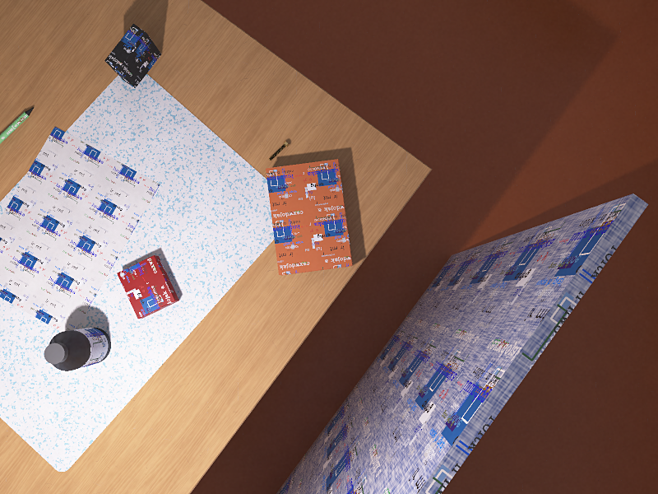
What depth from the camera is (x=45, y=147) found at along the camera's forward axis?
3.521ft

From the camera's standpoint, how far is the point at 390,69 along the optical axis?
1751mm

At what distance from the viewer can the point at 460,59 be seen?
1.753 meters

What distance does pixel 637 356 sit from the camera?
1687mm

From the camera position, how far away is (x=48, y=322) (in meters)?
1.050

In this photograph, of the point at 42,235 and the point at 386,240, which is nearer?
the point at 42,235

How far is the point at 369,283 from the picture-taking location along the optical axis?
170.4 cm

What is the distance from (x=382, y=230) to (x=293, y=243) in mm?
155

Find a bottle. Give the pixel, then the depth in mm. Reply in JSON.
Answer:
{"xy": [77, 348], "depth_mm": 930}

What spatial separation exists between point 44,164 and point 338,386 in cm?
95.2

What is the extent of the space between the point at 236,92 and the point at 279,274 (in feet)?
1.074

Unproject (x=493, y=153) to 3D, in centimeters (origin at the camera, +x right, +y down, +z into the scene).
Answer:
(45.8, -25.9, 173.1)

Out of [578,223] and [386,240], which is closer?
[578,223]

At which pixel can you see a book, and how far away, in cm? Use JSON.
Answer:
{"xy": [308, 217], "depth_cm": 103.1}

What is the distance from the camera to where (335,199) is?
1033mm

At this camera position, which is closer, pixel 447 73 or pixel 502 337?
pixel 502 337

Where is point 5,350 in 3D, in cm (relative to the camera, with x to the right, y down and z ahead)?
(-54.3, 17.3, 104.7)

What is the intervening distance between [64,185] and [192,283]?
27.7 centimetres

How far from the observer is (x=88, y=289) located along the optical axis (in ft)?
3.458
